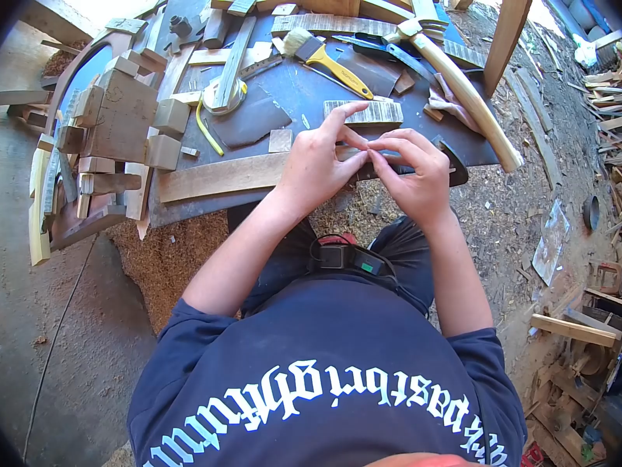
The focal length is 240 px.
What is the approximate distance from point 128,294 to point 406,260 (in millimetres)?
1339

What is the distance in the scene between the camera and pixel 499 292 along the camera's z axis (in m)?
1.107

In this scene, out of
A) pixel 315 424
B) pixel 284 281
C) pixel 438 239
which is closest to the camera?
pixel 315 424

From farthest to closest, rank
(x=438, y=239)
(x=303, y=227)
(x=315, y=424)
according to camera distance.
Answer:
1. (x=303, y=227)
2. (x=438, y=239)
3. (x=315, y=424)

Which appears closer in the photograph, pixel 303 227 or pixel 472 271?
pixel 472 271

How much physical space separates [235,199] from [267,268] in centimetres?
19.6

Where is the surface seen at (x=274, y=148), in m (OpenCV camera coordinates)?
(-0.052, -0.120, 0.324)

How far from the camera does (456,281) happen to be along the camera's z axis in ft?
0.930

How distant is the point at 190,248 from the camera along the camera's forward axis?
1.058 metres

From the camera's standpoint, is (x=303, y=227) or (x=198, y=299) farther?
(x=303, y=227)

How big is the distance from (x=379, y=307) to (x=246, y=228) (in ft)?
0.728

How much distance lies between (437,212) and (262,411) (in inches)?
10.82

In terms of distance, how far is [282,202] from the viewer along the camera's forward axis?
27.3 cm

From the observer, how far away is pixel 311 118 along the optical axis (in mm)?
325

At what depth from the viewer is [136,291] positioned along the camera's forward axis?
1034 millimetres

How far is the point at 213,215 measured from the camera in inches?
39.99

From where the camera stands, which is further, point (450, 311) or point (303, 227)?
point (303, 227)

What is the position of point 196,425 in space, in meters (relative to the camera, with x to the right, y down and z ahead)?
(-0.094, 0.155, 0.130)

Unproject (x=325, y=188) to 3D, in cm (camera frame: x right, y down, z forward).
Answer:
(1.7, -5.2, 26.9)

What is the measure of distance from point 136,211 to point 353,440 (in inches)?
17.73

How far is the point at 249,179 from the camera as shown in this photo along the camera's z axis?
32.9cm

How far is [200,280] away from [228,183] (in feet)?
0.473

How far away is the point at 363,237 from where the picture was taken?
1.070m
